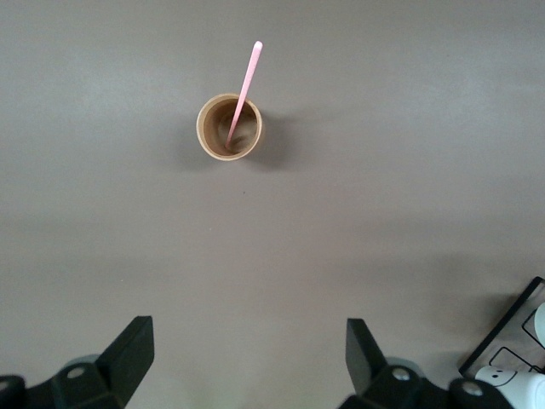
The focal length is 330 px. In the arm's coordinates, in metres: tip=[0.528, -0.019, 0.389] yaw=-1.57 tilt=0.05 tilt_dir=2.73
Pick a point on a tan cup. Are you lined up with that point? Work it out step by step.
Tan cup: at (215, 119)
Spot straight below the gripper: (270, 202)
Offset right in the picture ≈ -0.074 m
Offset up in the picture ≈ 0.130 m
Picture right, in the arm's axes = (cos(yaw), sin(yaw)) = (cos(-1.57), sin(-1.57)) = (0.001, -1.000)
Picture up, in the arm's axes = (-sin(yaw), cos(yaw)) = (1.000, 0.001)
Move = offset right * picture right + offset up * picture up = -0.074 * (0.001, -1.000) + 0.130 * (1.000, 0.001) = (0.130, 0.074) m
Target = tip + move = (0.528, -0.019) + (0.130, 0.074) = (0.658, 0.055) m
Length of the move = sqrt(0.130^2 + 0.074^2) = 0.150 m
Lined up (within 0.02 m)? 0.150 >= 0.02, so no
